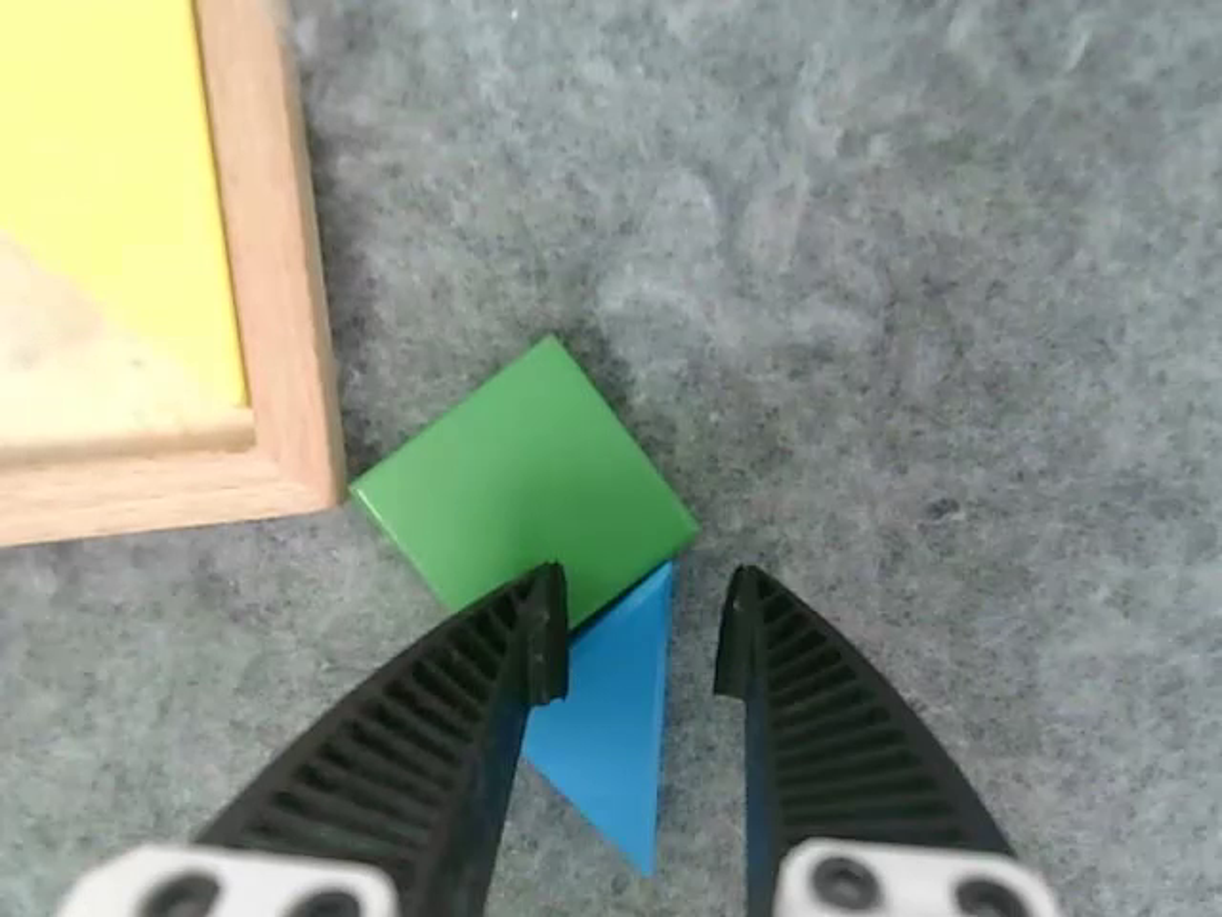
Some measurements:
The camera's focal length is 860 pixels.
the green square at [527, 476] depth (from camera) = 12.0 cm
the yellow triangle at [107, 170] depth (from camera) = 11.1 cm
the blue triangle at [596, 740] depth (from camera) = 12.5 cm
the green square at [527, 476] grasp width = 3.5 cm
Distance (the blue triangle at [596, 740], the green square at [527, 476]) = 4.0 cm
